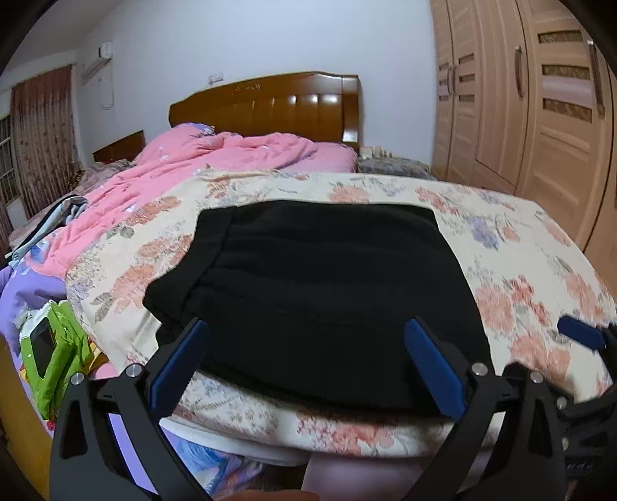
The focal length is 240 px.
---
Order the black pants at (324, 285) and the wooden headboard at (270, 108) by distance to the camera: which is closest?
black pants
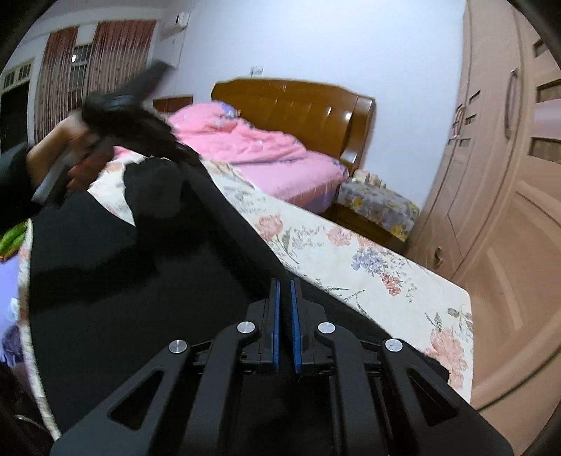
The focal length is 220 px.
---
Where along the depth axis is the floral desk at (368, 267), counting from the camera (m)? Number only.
0.35
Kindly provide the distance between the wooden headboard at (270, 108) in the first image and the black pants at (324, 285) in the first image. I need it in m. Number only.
1.85
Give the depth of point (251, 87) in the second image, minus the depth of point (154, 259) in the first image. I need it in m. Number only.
1.46
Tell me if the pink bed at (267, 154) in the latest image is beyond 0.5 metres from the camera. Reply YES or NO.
YES
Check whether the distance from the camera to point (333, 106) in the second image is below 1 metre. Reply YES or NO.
NO
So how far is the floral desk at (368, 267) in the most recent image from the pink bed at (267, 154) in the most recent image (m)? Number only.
0.98
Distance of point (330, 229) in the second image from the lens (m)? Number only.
0.43
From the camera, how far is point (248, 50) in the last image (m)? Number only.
1.70
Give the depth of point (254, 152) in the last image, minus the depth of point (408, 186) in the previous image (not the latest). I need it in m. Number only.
0.64
